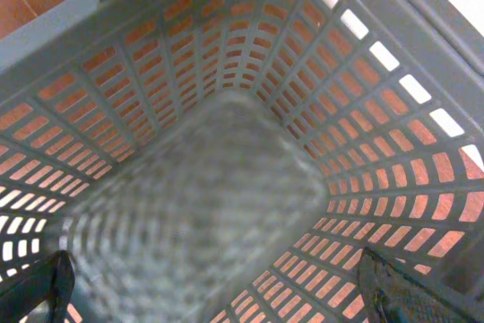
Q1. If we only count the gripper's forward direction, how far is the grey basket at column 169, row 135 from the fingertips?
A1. 31.9 cm

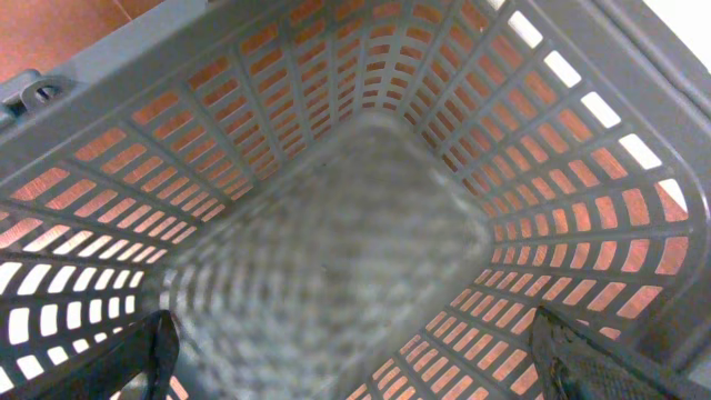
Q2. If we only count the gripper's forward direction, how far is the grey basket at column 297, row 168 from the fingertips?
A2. 31.5 cm

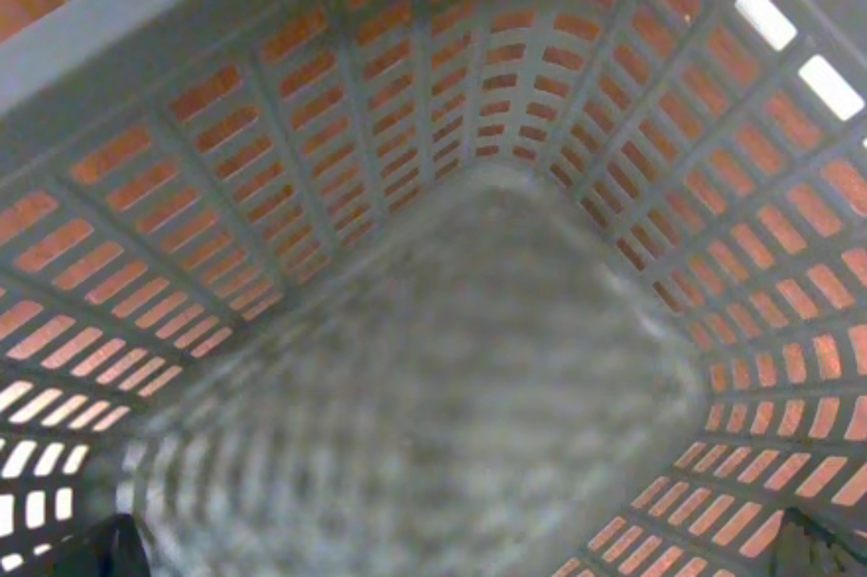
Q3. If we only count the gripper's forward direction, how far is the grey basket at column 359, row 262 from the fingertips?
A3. 32.0 cm

